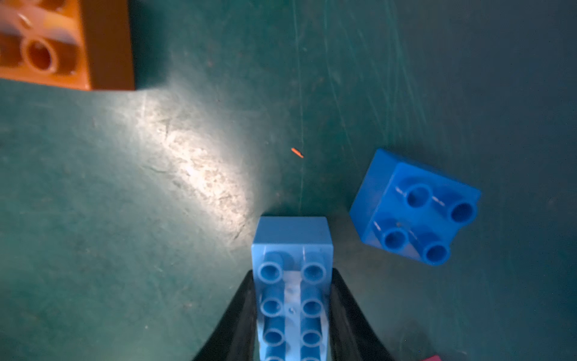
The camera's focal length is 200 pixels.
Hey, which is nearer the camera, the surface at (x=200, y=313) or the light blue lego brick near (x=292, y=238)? the light blue lego brick near (x=292, y=238)
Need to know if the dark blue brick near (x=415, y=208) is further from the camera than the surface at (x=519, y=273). no
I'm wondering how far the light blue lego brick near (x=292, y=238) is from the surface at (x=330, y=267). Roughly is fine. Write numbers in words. two centimetres
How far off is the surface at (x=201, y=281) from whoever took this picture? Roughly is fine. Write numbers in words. eleven centimetres
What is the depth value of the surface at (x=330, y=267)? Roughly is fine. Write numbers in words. eight centimetres
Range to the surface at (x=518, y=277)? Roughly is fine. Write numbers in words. ten centimetres
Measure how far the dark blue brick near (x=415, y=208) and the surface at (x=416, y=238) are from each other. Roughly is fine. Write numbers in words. one centimetre
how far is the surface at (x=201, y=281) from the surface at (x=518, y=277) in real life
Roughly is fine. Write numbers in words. sixteen centimetres
